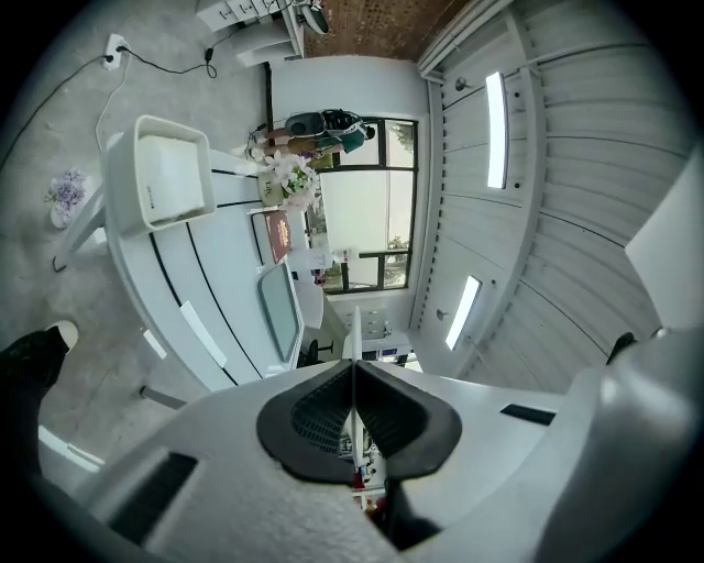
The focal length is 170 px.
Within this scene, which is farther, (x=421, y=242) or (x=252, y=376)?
(x=421, y=242)

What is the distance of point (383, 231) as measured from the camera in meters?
3.38

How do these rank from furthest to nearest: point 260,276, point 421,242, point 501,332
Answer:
point 421,242
point 501,332
point 260,276

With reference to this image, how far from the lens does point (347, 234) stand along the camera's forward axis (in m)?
3.35

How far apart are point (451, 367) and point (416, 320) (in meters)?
1.60

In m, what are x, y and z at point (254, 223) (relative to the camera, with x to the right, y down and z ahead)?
(-0.291, -0.166, 0.440)

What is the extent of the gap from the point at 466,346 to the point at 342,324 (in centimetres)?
240.6

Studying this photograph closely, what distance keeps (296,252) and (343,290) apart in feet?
5.22

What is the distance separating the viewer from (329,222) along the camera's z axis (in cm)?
319.5

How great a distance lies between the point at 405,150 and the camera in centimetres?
261.4

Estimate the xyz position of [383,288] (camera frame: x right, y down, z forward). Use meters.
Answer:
(0.774, 0.233, 4.068)

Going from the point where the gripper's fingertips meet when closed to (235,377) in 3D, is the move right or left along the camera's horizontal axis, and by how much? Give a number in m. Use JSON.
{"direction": "left", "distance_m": 0.269}

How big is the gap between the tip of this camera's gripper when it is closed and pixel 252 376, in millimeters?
419

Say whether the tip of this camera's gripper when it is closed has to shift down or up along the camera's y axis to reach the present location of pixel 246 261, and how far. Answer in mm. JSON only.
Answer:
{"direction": "up", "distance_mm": 103}

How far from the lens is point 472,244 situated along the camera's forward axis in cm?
211.2

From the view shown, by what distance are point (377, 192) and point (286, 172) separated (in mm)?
2982

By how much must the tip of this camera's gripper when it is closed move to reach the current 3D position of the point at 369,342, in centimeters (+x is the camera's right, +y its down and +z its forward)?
(42.3, 156.7, 396.1)

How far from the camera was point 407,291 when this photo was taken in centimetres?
390.7

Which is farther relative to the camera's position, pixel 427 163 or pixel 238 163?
pixel 427 163

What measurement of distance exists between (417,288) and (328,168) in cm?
314.2

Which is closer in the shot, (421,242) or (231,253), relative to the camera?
(231,253)

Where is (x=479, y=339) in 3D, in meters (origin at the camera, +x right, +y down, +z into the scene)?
(1.696, 0.804, 1.833)

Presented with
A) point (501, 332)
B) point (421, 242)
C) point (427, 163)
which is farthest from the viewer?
point (421, 242)

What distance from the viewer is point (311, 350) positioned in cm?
256.1

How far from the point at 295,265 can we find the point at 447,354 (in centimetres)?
340.3

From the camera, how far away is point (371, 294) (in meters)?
3.90

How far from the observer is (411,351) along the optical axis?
16.234 ft
